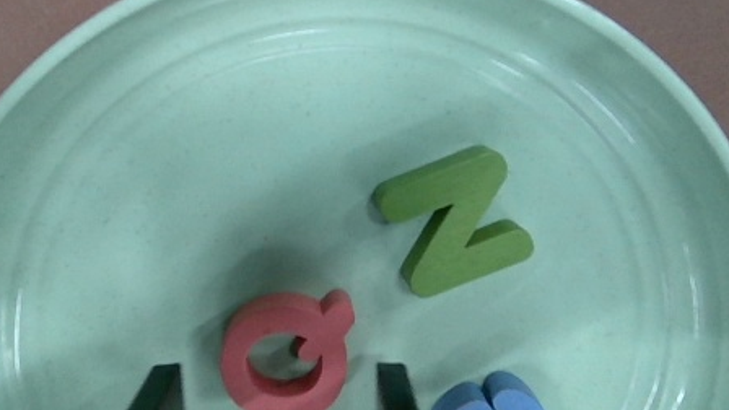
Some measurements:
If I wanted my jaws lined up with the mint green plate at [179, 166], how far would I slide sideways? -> left: 2.3cm
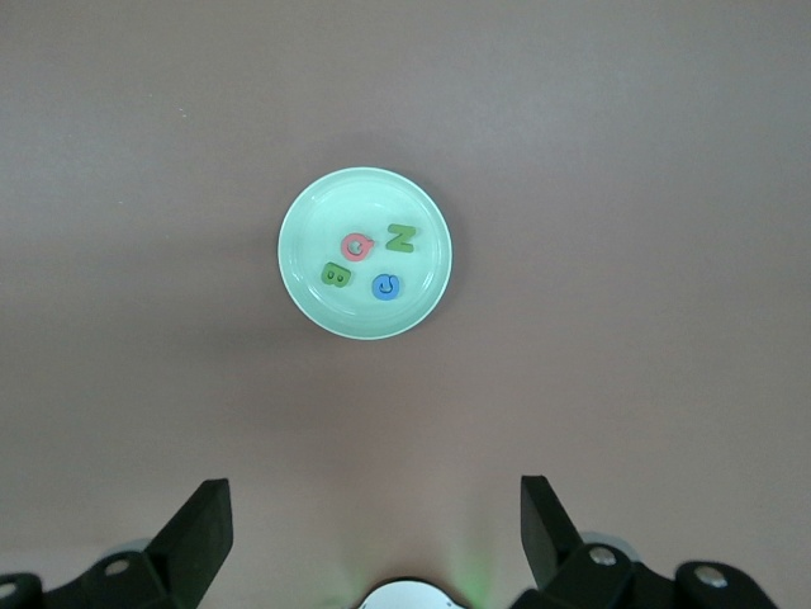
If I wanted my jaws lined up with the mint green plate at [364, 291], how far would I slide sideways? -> left: 3.8cm
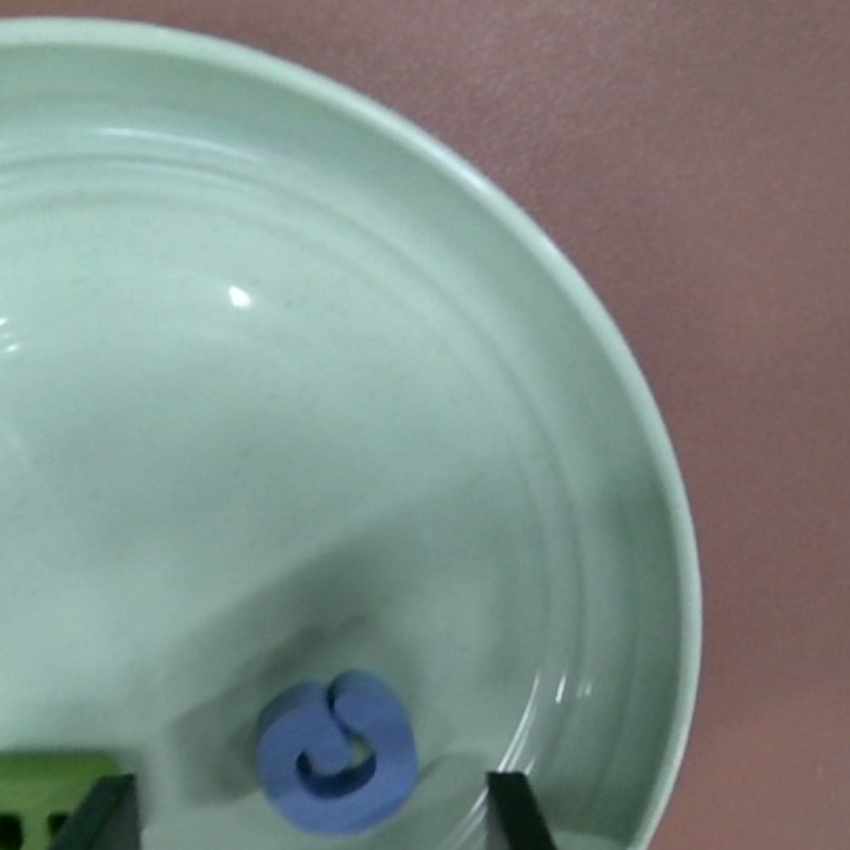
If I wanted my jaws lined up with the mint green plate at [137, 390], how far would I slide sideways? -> left: 3.0cm
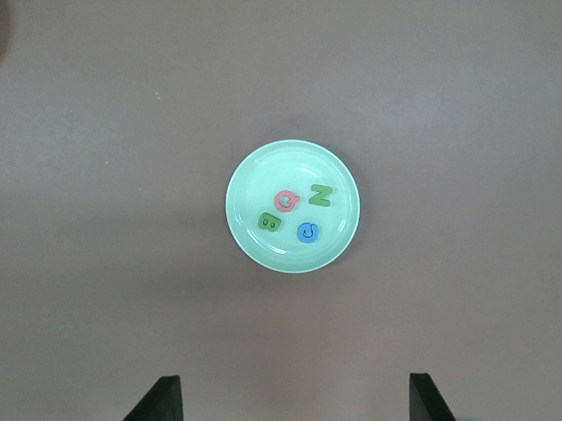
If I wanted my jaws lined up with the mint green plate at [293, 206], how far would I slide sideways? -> left: 2.7cm
